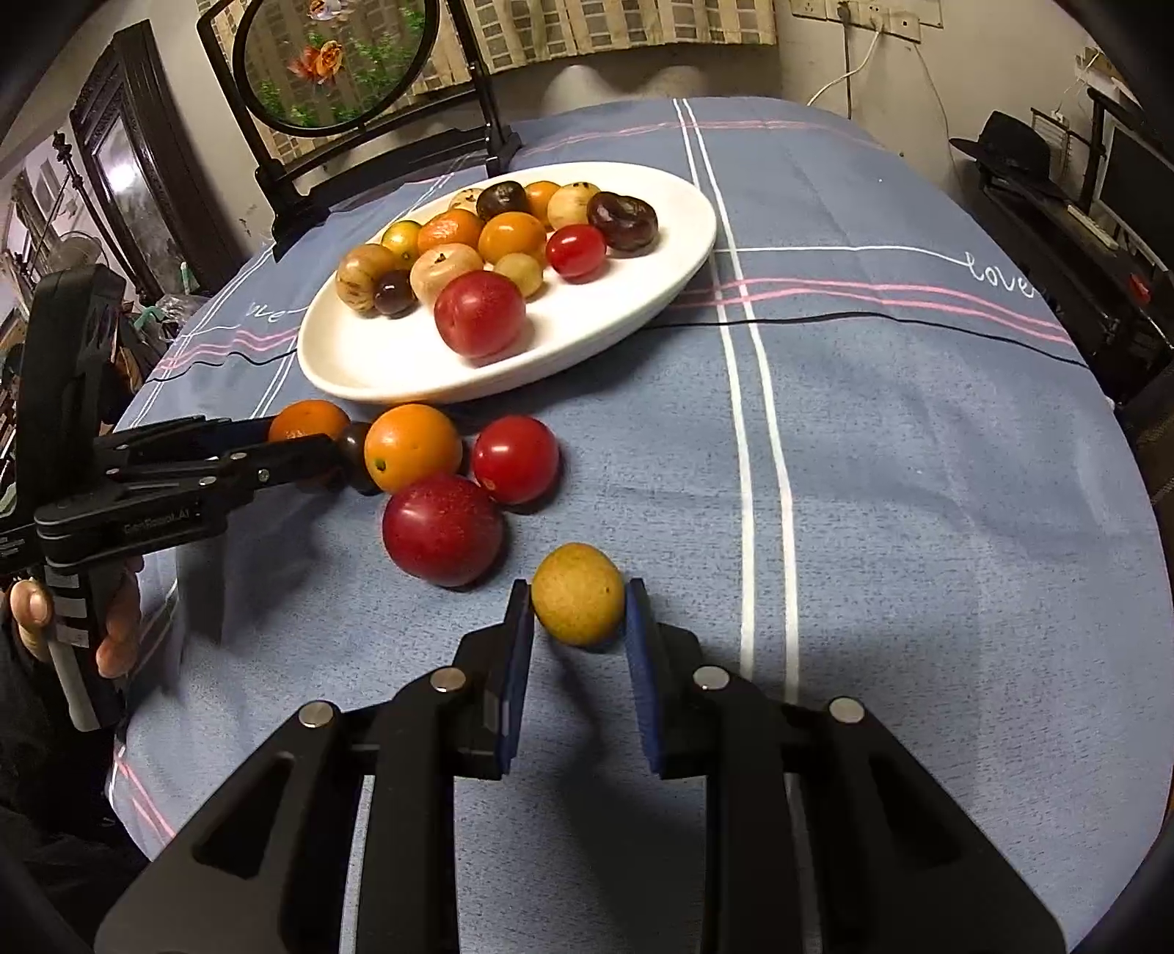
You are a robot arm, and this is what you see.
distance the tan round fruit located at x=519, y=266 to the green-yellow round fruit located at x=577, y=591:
18 centimeters
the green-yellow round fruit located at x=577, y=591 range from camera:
11 centimeters
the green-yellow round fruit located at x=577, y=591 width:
2 centimeters
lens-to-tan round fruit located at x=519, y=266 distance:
22 centimeters
